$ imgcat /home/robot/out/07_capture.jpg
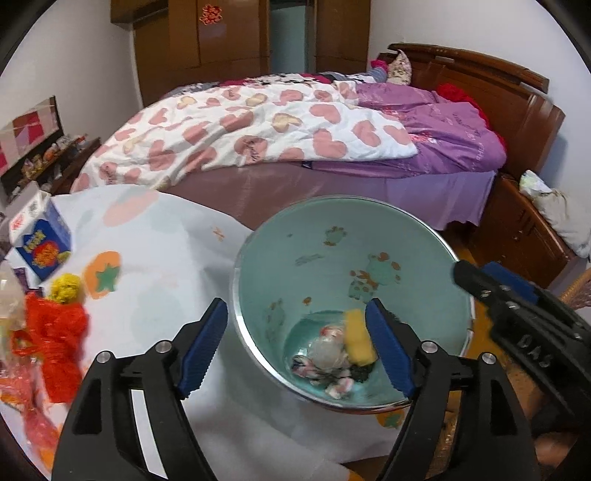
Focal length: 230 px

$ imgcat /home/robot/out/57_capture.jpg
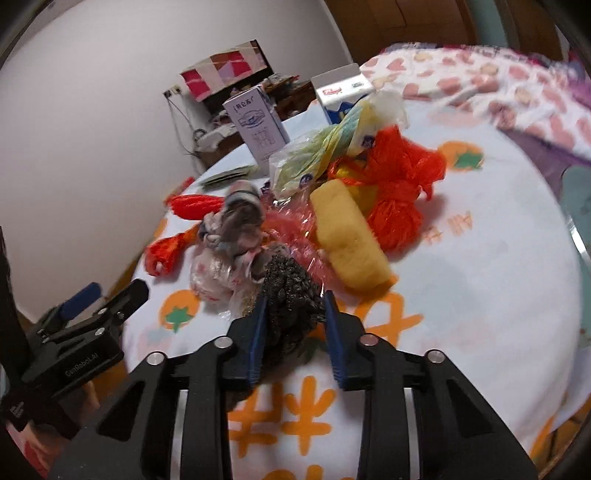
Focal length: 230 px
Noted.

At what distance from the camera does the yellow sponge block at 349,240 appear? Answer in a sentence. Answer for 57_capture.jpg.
The yellow sponge block at 349,240 is at a depth of 0.139 m.
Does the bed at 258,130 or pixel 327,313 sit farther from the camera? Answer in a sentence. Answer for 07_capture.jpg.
Of the bed at 258,130 and pixel 327,313, the one with the larger depth is the bed at 258,130.
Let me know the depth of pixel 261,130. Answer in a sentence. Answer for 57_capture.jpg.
Looking through the camera, pixel 261,130 is about 0.290 m away.
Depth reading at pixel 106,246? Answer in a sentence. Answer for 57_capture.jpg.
The camera is separated from pixel 106,246 by 1.508 m.
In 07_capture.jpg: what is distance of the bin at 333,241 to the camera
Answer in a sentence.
From the lens, the bin at 333,241 is about 0.295 m away.
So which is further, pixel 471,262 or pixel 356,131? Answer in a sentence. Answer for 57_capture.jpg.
From the camera's viewpoint, the farther of pixel 471,262 and pixel 356,131 is pixel 356,131.
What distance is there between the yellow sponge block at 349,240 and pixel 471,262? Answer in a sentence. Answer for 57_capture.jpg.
The vector from the yellow sponge block at 349,240 to pixel 471,262 has a length of 0.089 m.
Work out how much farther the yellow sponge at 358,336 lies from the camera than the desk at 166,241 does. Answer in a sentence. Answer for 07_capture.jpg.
The extra depth of the yellow sponge at 358,336 over the desk at 166,241 is 0.104 m.
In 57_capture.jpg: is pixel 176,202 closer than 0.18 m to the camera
no
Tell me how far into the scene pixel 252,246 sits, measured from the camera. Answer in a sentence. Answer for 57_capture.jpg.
Pixel 252,246 is at a depth of 0.141 m.
